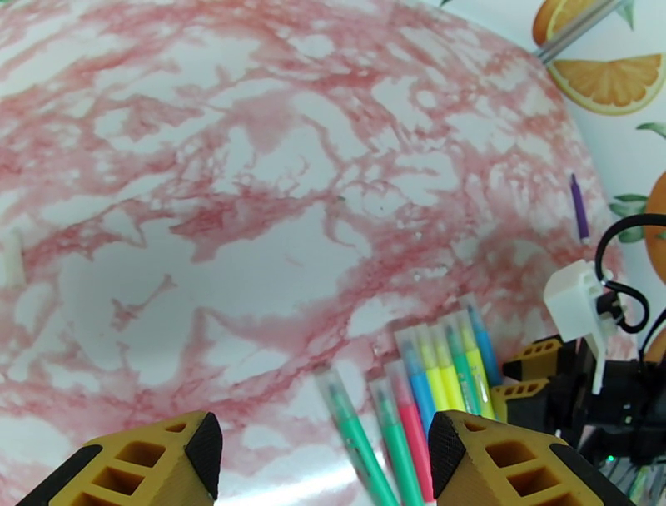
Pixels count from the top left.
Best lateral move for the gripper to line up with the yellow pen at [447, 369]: right.
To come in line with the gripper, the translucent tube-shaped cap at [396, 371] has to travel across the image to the left.
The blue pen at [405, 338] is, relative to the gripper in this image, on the right.
